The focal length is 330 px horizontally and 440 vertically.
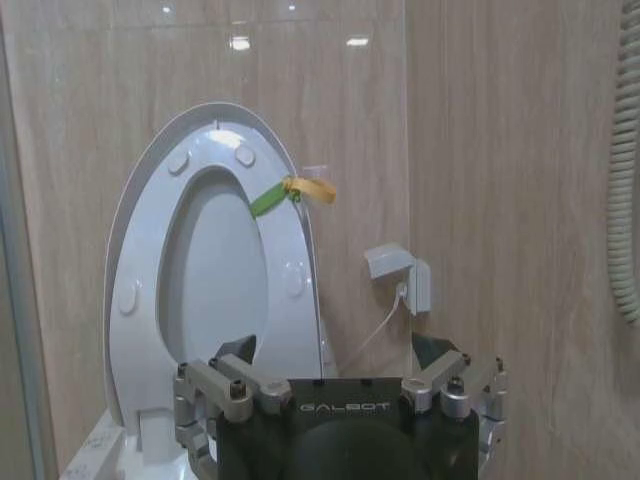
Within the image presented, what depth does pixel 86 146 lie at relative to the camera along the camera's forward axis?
859 millimetres

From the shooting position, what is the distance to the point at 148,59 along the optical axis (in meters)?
0.846

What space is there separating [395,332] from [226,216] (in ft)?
1.874

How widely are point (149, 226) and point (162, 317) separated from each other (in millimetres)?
127

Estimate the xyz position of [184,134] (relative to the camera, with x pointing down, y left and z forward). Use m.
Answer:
(-0.166, 0.274, 0.638)

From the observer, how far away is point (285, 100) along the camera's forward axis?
2.915ft

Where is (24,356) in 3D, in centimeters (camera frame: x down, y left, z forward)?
(22.4, 81.0, 87.3)

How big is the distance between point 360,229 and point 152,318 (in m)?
0.573

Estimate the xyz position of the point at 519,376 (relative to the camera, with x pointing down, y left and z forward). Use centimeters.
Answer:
(14.9, -30.0, 48.8)

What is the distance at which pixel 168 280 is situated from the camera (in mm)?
599

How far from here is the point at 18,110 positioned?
0.838 meters

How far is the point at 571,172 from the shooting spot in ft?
1.243

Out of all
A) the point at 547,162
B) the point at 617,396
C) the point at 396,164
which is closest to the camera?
the point at 617,396

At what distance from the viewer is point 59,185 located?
864mm

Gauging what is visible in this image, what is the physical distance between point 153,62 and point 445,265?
83.3 centimetres

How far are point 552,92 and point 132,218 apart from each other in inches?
26.63

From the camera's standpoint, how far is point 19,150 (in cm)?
85.1

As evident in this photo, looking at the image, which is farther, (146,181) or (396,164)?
(396,164)

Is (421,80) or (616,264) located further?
(421,80)

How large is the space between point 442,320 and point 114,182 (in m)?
0.892

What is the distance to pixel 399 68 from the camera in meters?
0.902

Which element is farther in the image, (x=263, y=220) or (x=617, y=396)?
(x=263, y=220)

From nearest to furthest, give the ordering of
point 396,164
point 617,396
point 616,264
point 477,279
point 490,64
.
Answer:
1. point 616,264
2. point 617,396
3. point 490,64
4. point 477,279
5. point 396,164
